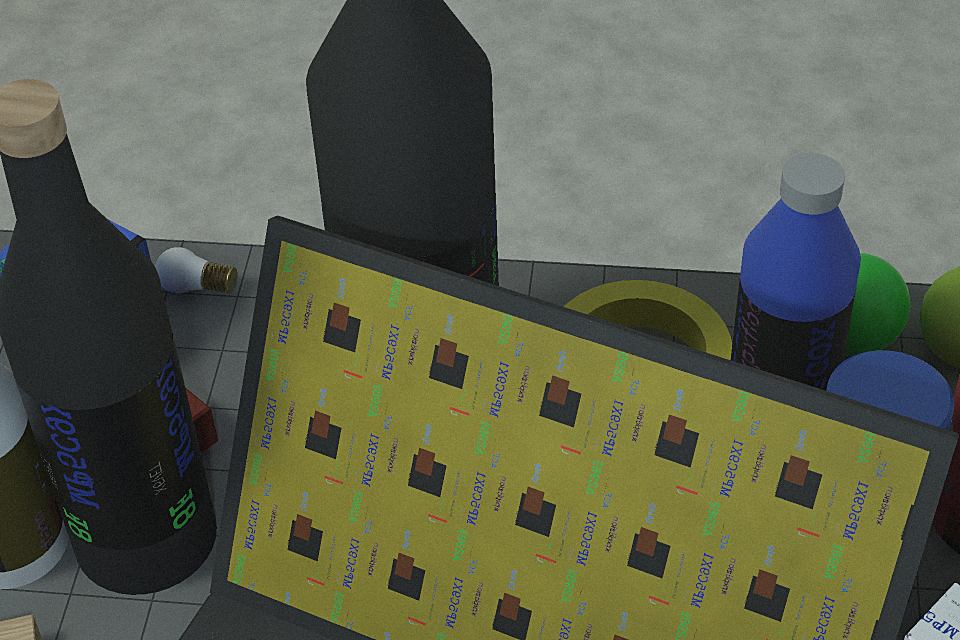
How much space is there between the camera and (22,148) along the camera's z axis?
2.372 feet

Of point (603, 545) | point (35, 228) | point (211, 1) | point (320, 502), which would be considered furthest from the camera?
point (211, 1)

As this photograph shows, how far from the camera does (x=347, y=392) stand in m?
0.844

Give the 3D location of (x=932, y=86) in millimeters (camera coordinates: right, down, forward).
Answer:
(648, -334, 2531)

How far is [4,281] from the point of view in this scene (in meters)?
0.786

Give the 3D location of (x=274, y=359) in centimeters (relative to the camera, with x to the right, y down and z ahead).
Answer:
(-9.9, 1.9, 85.5)

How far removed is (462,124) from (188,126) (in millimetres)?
1763

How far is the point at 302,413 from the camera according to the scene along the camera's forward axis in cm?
85.7

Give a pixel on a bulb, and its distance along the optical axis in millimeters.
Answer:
[193, 272], 1048 millimeters

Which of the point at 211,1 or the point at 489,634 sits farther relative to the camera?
the point at 211,1

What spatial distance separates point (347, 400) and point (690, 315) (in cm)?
25.0

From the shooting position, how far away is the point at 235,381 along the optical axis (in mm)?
1017

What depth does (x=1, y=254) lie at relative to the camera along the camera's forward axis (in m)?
0.974

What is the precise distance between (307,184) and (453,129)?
5.366 feet

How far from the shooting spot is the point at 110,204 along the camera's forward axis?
7.923 feet

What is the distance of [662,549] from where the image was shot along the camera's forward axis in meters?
0.800

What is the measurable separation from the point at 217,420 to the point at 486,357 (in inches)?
9.61

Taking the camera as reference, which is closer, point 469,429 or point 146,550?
point 469,429
